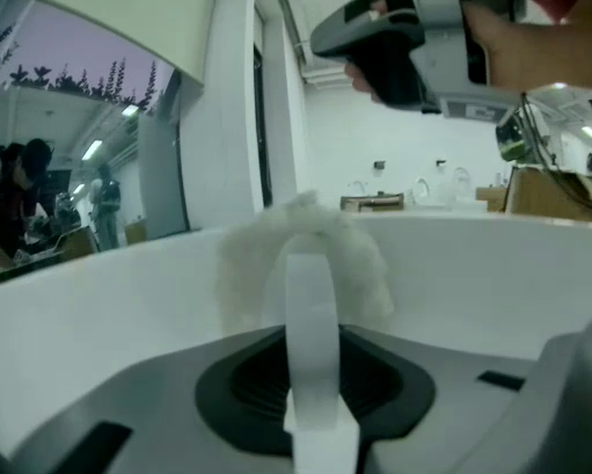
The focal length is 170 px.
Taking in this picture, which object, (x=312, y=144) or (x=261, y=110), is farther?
(x=312, y=144)

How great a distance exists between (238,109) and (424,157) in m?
2.972

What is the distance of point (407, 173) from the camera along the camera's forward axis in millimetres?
2402

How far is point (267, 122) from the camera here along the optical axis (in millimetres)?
1379

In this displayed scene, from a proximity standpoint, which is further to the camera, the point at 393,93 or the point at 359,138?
the point at 359,138

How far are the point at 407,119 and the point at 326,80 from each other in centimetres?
149.1

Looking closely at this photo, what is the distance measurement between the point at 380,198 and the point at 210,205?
1.087 meters

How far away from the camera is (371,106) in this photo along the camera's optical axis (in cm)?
232.5

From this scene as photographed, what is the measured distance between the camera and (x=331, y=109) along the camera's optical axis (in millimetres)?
2475

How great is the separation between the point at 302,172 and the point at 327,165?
1.105m

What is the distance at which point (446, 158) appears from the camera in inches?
85.18

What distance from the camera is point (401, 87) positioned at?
4.30 inches

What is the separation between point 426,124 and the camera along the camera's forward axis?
2.152m

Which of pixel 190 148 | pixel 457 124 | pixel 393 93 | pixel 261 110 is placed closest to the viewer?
pixel 393 93

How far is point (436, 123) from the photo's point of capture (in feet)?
6.879

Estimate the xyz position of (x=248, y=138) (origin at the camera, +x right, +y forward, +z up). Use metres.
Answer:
(-0.195, 0.639, 0.389)

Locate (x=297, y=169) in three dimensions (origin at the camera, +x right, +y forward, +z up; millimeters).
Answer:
(3, 1509, 601)
